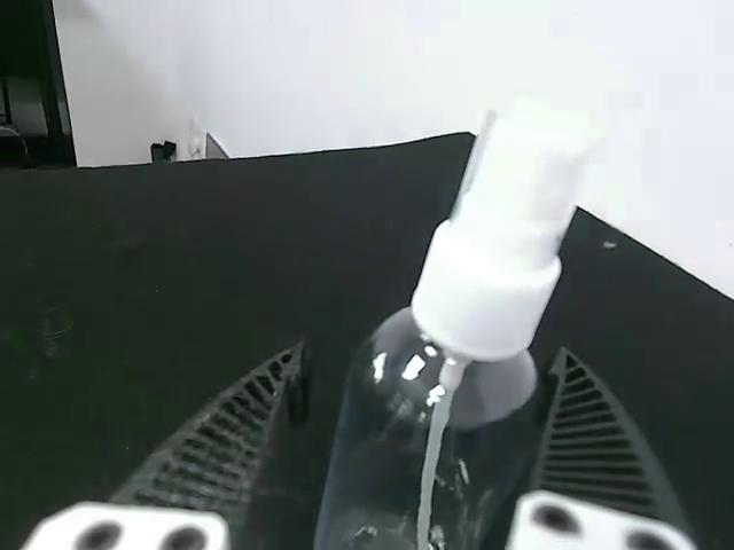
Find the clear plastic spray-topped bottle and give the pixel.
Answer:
[391, 440]

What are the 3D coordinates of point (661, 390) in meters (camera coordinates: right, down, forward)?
(0.143, 0.056, 0.248)

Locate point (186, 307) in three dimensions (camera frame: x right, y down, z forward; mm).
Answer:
(-75, 16, 226)

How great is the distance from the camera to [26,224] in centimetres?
25.8

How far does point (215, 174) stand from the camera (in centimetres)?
30.6

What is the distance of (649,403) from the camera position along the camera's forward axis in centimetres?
24.0

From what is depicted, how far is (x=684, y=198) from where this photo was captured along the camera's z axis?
14.19 inches

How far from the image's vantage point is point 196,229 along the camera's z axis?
0.876 ft

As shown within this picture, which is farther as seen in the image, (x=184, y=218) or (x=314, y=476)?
(x=184, y=218)

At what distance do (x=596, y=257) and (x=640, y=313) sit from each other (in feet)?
0.174

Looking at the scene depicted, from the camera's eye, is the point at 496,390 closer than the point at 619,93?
Yes

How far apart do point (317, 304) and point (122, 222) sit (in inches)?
4.34

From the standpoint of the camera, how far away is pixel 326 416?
0.651 feet

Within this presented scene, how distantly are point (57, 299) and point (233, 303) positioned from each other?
0.072m

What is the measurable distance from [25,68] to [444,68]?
1261 mm

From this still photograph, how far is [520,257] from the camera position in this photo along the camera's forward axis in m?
0.090

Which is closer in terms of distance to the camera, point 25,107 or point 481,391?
point 481,391

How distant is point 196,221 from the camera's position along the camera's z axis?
0.892 ft
